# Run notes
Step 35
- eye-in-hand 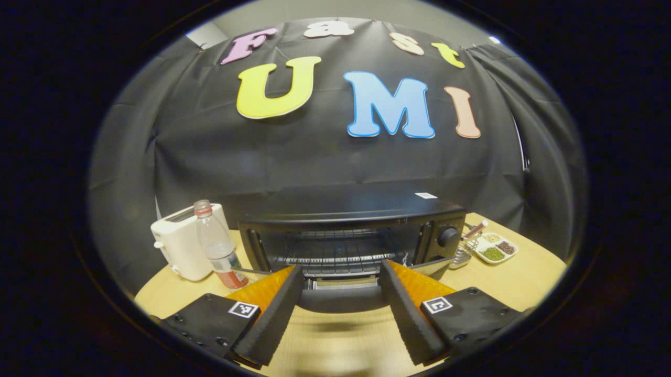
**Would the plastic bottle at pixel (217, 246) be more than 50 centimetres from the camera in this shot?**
no

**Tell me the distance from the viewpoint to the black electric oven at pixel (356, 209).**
25.1 centimetres

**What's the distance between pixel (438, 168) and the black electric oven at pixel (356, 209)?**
53.1 centimetres

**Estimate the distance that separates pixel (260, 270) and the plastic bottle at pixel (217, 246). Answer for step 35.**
8.7 centimetres

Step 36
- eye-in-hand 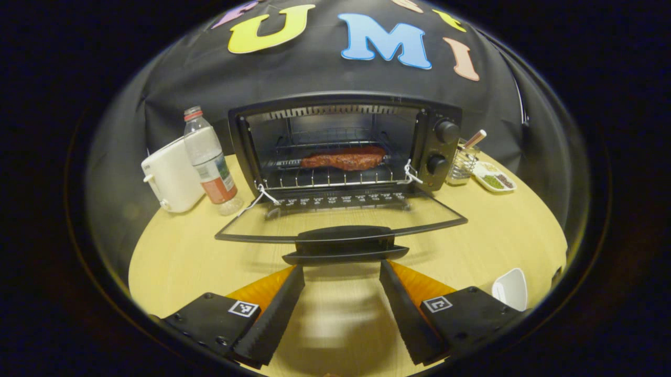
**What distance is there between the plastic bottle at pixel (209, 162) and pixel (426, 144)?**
35.4 centimetres

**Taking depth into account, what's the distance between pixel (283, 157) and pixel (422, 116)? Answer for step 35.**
57.3 centimetres

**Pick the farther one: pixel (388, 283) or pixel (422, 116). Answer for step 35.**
pixel (422, 116)

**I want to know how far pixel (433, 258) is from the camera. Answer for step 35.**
23.1 centimetres

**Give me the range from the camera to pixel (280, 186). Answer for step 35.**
55.7 centimetres

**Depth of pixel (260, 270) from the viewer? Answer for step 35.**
23.7 centimetres

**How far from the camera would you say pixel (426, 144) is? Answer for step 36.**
22.5 centimetres

